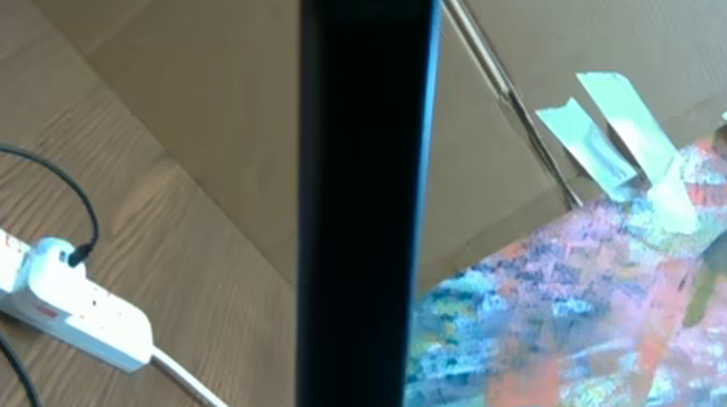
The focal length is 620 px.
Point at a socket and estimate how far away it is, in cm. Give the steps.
Position in the image: (12, 276)
Edge pixels: (33, 324), (71, 245)
Apparent span = sqrt((71 - 33)^2 + (324 - 245)^2) = 88 px
Physical span ≈ 7.2 cm
Depth = focal length * physical span / apparent span = 620 * 7.2 / 88 = 50.7 cm
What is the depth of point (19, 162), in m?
0.619
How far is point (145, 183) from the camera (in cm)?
80.3
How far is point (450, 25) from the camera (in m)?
0.814
